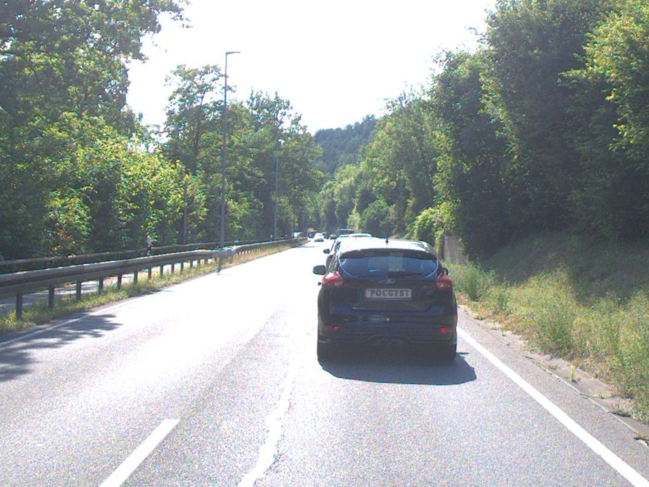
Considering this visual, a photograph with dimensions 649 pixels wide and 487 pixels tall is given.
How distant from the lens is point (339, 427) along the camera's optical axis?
7.84 meters

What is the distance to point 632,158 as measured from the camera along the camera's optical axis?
18.9 m

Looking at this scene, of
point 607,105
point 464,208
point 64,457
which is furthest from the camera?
point 464,208

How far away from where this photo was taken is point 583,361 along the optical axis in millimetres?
11505

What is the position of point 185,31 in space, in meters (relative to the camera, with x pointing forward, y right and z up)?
(39.27, -5.54, 8.12)

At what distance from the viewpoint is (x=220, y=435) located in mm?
7583

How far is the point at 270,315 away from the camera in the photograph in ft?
60.8

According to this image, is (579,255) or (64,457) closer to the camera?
(64,457)

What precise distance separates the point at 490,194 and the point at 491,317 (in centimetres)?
1649

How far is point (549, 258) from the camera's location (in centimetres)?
2554

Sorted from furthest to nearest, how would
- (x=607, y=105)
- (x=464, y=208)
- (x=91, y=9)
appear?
(x=464, y=208) > (x=91, y=9) > (x=607, y=105)

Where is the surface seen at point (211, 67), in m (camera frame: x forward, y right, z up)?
(78.01, -8.98, 13.41)

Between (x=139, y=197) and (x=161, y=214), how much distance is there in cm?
336

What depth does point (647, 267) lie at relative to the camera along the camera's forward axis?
1791cm

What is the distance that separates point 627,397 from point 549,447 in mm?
2043

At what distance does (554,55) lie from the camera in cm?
2268

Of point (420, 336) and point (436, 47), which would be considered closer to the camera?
point (420, 336)

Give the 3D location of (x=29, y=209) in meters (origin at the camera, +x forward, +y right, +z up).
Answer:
(29.45, -8.76, 0.97)

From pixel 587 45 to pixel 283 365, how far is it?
47.2 feet

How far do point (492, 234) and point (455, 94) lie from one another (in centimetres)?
493

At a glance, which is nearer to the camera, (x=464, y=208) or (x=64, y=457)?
(x=64, y=457)

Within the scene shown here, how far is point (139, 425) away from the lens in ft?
26.6

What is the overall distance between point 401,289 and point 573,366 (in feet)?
7.34
